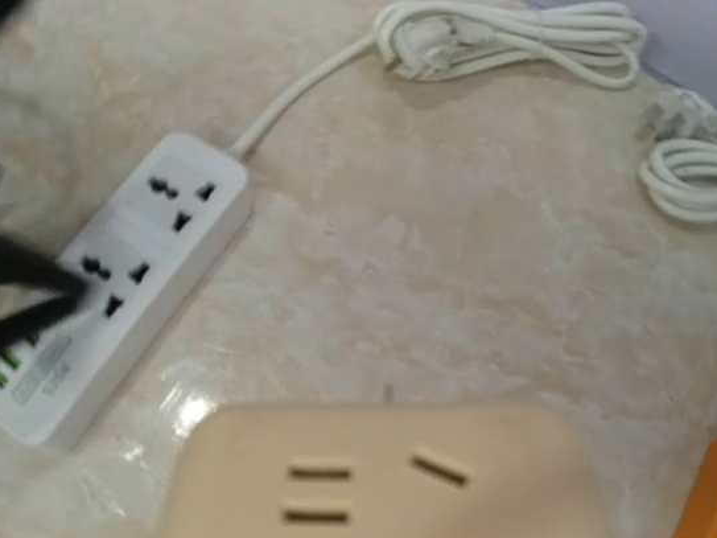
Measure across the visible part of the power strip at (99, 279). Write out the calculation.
Actual size ~ 5.5 cm
Edge pixels: (65, 253), (161, 327)
Size in the image = sqrt((161 - 65)**2 + (327 - 253)**2) = 121 px
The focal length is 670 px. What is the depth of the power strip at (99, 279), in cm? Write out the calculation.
Depth = focal length * actual size / size in the image = 670 * 5.5 / 121 = 30.5 cm
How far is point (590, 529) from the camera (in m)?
0.074
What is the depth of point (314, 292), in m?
0.326
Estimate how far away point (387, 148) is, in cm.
36.1
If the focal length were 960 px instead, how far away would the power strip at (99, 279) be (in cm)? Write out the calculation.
Depth = focal length * actual size / size in the image = 960 * 5.5 / 121 = 43.6 cm
